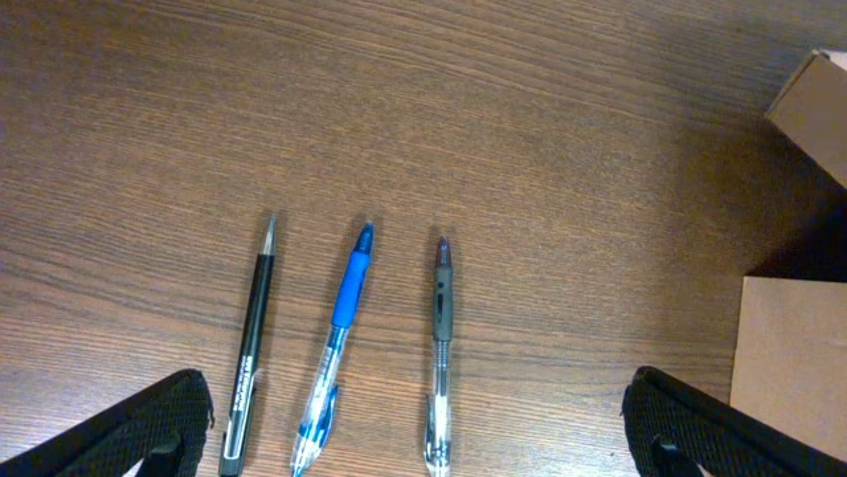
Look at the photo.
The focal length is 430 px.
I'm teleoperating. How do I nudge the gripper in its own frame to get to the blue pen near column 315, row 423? The TCP reaches the blue pen near column 315, row 423 after a tool-frame translation of 57 mm to the left, 115 mm down and 90 mm forward.
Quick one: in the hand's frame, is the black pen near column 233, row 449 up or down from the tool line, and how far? The gripper's vertical error to the black pen near column 233, row 449, expressed in its own frame, is 122 mm down.
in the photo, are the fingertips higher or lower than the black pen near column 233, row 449 The fingertips are higher in the photo.
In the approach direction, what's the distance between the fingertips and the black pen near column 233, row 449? The gripper's remaining advance to be level with the black pen near column 233, row 449 is 79 mm.
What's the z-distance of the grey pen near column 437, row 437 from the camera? Measured from the camera, the grey pen near column 437, row 437 is 233 mm away.
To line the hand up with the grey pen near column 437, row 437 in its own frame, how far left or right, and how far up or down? To line the gripper up with the grey pen near column 437, row 437 in its own frame, it should move 7 mm to the right and 127 mm down.
